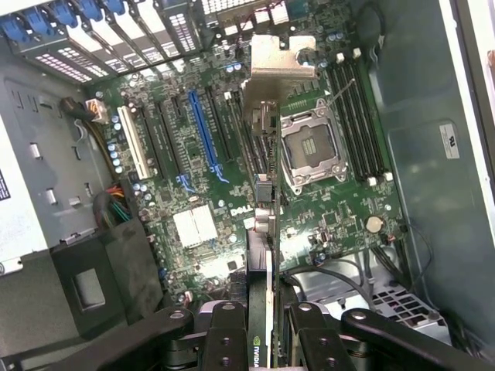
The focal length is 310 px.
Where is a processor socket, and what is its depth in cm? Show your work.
Position in the image: (313, 158)
Endpoints: (301, 113), (319, 180)
Span in the image = sqrt((319 - 301)^2 + (180 - 113)^2) = 69 px
Real span ≈ 8.3 cm
Distance = focal length * real span / span in the image = 310 * 8.3 / 69 = 37.3 cm
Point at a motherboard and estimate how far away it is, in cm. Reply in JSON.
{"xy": [181, 141], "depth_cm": 36.1}
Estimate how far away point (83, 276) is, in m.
0.239
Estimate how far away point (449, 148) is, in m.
0.260
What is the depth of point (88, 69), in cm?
31.4
